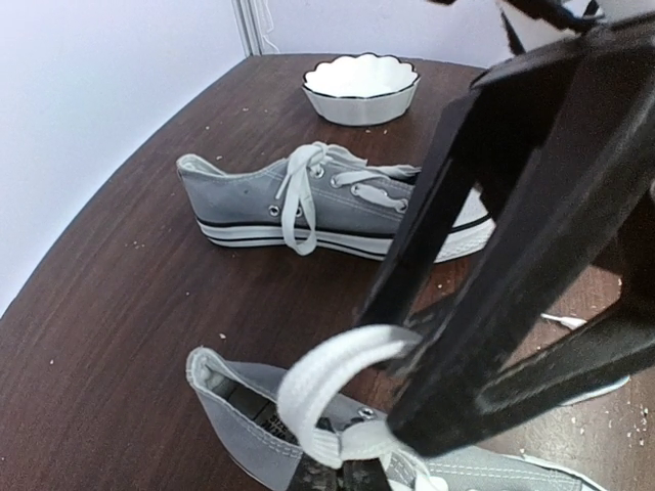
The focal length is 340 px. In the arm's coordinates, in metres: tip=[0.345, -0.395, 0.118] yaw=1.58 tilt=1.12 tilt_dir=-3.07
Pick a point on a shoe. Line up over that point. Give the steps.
Shoe: at (319, 196)
Spot straight below the gripper: (340, 434)
Error right in the picture ≈ -0.020 m
Error up in the picture ≈ 0.163 m
Picture right, in the arm's axes = (cos(yaw), sin(yaw)) = (cos(1.58), sin(1.58)) = (-0.009, 1.000)
Picture up, in the arm's axes = (-sin(yaw), cos(yaw)) = (-1.000, -0.009)
Move = error right × picture right + error up × picture up = -0.020 × (-0.009, 1.000) + 0.163 × (-1.000, -0.009) = (-0.163, -0.021) m
Target = tip + move = (0.345, -0.395) + (-0.163, -0.021) = (0.182, -0.416) m
Length of the move = √((-0.163)² + (-0.021)²) = 0.164 m
Lined up to begin with (within 0.02 m)? 0.164 ≥ 0.02, so no
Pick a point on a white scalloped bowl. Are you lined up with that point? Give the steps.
White scalloped bowl: at (362, 104)
Spot straight below the gripper: (340, 434)
Error right in the picture ≈ 0.017 m
Error up in the picture ≈ 0.326 m
Picture right, in the arm's axes = (cos(yaw), sin(yaw)) = (cos(1.58), sin(1.58)) = (-0.009, 1.000)
Picture up, in the arm's axes = (-sin(yaw), cos(yaw)) = (-1.000, -0.009)
Move = error right × picture right + error up × picture up = 0.017 × (-0.009, 1.000) + 0.326 × (-1.000, -0.009) = (-0.326, 0.014) m
Target = tip + move = (0.345, -0.395) + (-0.326, 0.014) = (0.019, -0.381) m
Length of the move = √((-0.326)² + 0.014²) = 0.326 m
Lined up (within 0.02 m)? 0.326 ≥ 0.02, so no
